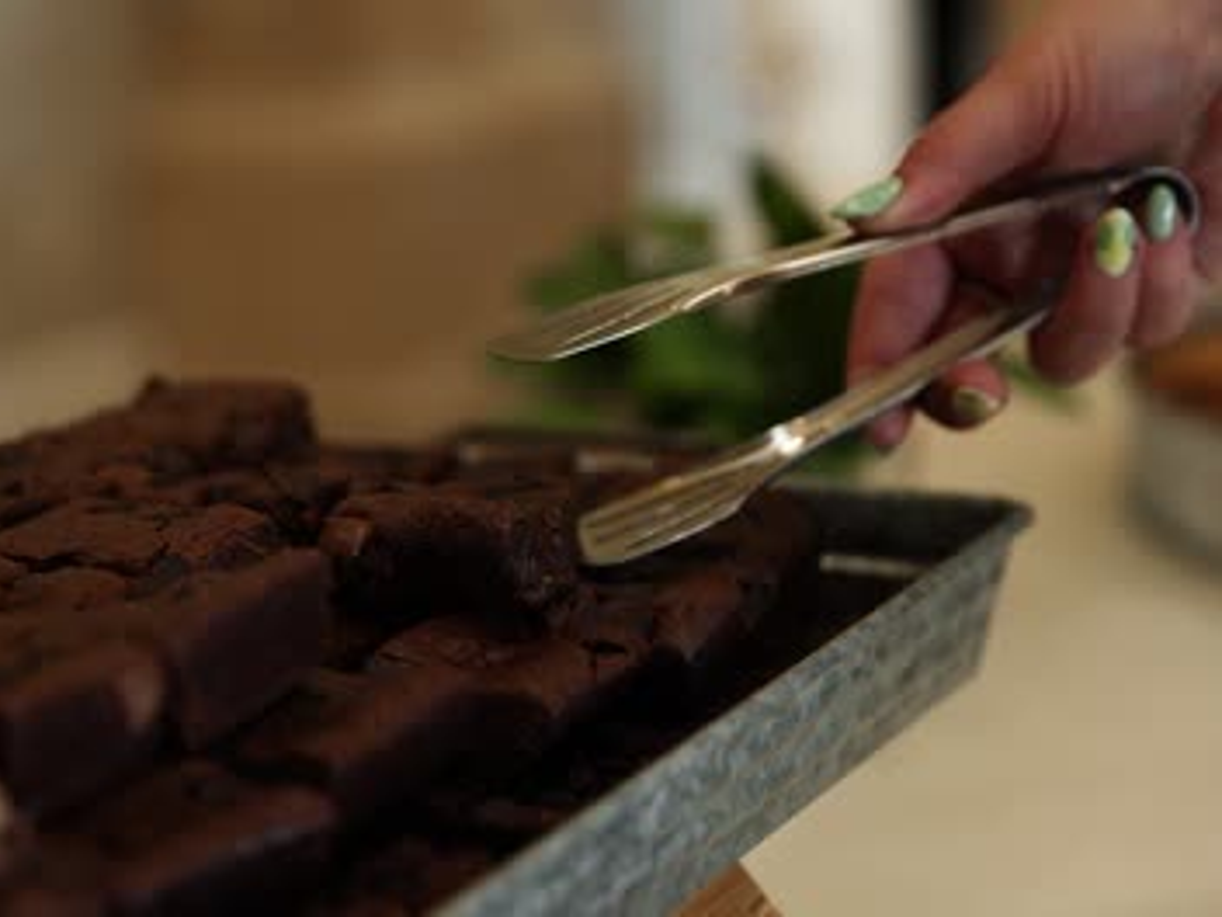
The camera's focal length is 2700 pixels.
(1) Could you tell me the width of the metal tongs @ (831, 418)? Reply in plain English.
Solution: The metal tongs @ (831, 418) measures 4.7 cm across.
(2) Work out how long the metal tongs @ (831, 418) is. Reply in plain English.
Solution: The longest side of the metal tongs @ (831, 418) is approximately 16.7 cm.
